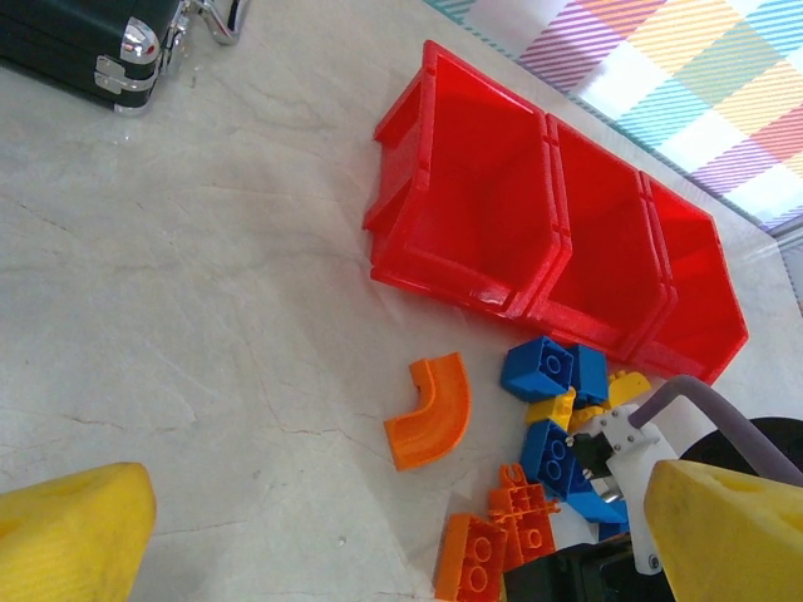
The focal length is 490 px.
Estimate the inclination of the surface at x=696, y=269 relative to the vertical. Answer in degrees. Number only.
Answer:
4
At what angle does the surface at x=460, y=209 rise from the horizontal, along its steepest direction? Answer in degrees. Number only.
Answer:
2
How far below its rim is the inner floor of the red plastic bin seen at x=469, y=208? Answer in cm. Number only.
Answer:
7.7
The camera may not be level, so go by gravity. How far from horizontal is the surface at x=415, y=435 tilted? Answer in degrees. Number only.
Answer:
15
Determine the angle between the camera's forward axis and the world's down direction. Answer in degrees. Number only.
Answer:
40
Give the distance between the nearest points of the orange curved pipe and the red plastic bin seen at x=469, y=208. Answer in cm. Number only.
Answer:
3.2
